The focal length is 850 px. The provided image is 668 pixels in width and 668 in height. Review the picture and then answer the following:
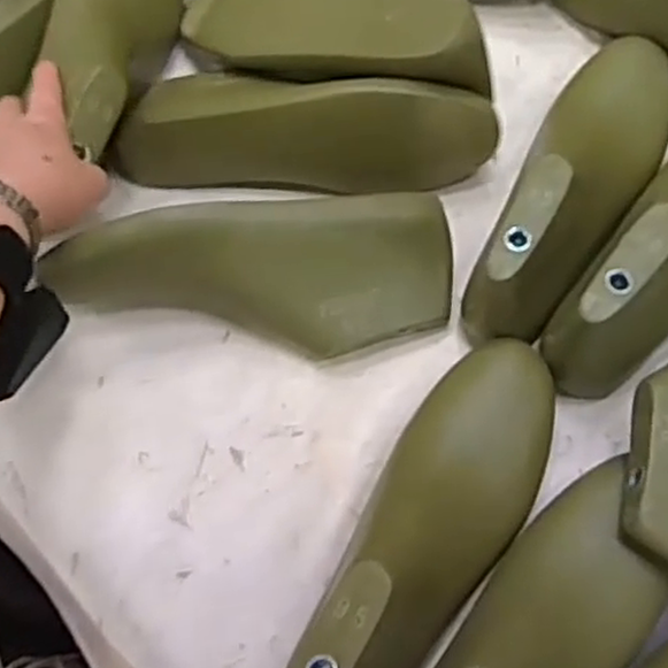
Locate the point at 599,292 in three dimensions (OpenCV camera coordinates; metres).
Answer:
(0.150, -0.023, 0.470)

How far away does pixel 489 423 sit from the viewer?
1.606ft

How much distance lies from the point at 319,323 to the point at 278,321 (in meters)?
0.027

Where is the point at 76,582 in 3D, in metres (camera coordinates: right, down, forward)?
(-0.155, 0.152, 0.527)

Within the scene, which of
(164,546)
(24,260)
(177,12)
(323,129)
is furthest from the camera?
(177,12)

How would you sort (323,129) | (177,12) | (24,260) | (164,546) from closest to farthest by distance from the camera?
(24,260) → (164,546) → (323,129) → (177,12)

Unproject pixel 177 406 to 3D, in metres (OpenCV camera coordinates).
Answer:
(-0.100, 0.047, 0.558)

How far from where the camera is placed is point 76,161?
1.740ft

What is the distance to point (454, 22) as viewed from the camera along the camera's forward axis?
0.541 metres

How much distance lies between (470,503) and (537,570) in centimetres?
5.2

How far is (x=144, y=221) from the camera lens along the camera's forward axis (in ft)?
1.759

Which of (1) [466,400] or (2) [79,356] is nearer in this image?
(1) [466,400]

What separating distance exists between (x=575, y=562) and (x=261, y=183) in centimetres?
32.8

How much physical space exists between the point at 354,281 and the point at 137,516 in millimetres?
197

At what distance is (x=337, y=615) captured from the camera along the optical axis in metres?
0.408

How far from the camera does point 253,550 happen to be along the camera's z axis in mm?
517

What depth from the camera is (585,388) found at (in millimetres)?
516

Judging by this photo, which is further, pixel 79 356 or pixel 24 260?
pixel 79 356

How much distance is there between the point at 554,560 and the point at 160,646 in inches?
9.16

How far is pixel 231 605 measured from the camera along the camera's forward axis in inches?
19.77

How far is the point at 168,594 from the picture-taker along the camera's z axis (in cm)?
50.6

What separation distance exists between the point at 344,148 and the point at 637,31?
24.1 cm

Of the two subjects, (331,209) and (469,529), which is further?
(331,209)
